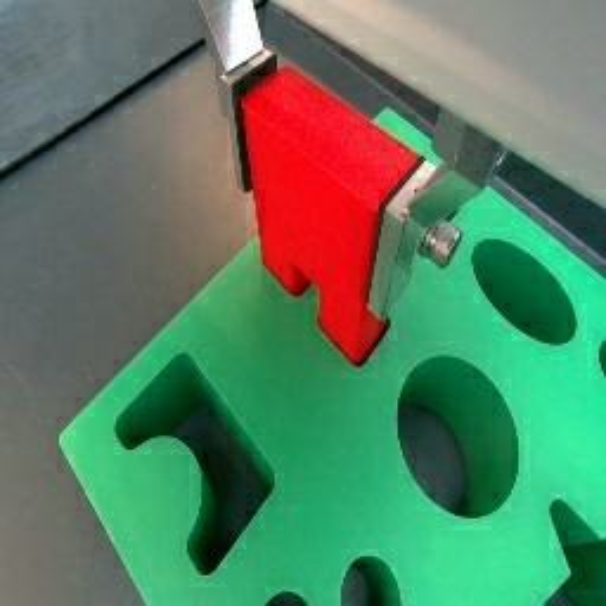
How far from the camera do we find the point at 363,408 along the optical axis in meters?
0.156

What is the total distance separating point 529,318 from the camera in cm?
22.1

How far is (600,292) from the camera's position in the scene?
0.192 meters

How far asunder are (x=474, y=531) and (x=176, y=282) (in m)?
0.193

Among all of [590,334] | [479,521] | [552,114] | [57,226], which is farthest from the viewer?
[57,226]

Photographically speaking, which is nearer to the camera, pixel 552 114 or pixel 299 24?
pixel 552 114

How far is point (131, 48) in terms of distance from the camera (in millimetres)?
305

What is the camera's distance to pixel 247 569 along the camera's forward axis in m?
0.129

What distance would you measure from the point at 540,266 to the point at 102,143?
0.307 meters

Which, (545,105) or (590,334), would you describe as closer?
(545,105)

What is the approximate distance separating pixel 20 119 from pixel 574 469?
1.221 feet

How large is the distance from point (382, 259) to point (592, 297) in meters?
0.147

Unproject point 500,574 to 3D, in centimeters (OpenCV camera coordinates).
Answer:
(7.6, 7.5, 13.6)

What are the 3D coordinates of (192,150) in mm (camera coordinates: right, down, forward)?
(-81, -89, 288)

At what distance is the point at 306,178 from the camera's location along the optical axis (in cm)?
12.4

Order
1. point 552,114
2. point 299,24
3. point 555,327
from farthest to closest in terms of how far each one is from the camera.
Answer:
point 299,24
point 555,327
point 552,114

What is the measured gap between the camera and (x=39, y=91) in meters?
0.273

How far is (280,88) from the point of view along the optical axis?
0.133 metres

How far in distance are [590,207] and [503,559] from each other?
21.8 cm

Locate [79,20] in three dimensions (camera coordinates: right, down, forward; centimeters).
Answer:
(-16.8, -16.5, 28.3)

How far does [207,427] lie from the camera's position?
0.655ft

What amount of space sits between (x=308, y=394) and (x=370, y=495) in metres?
0.039
